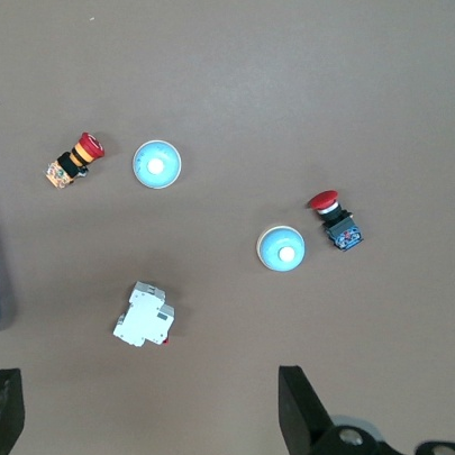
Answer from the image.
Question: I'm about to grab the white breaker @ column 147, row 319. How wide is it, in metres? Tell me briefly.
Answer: 0.061 m

